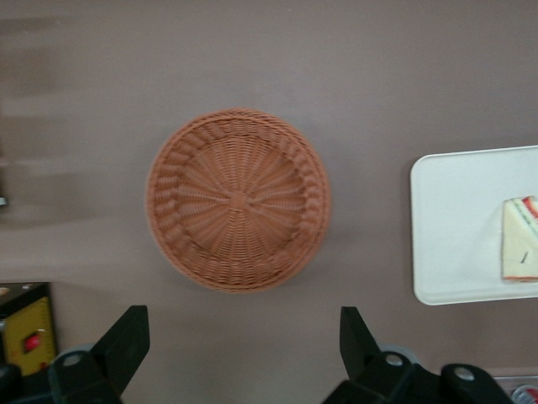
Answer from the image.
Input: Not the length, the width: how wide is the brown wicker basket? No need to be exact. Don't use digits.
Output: Twenty-nine centimetres.
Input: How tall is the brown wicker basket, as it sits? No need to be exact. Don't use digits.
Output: Six centimetres.
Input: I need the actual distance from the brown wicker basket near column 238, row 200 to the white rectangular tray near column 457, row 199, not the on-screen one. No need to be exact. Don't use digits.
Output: Thirty-eight centimetres.
